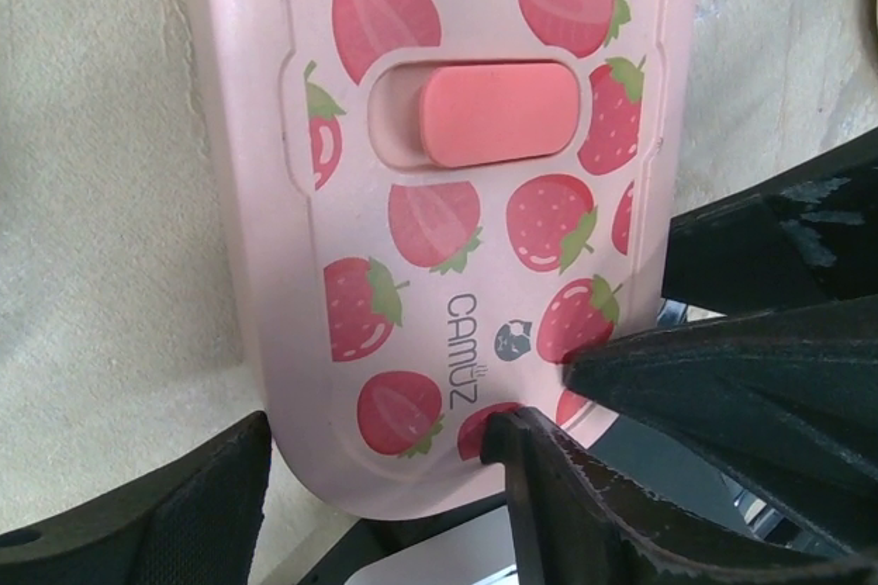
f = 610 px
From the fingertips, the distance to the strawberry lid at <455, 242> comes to 5 centimetres.
